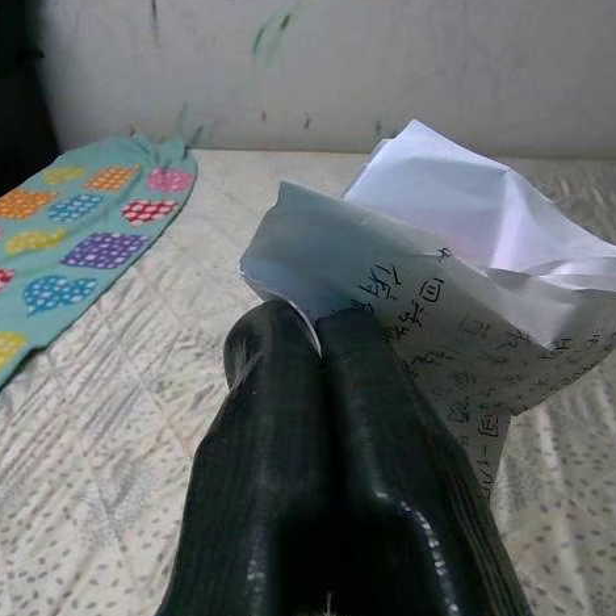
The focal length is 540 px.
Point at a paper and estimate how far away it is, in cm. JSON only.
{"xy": [498, 300], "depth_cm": 9.6}
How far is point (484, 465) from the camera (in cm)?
12.3
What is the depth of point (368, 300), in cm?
9.8
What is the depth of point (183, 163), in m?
1.30
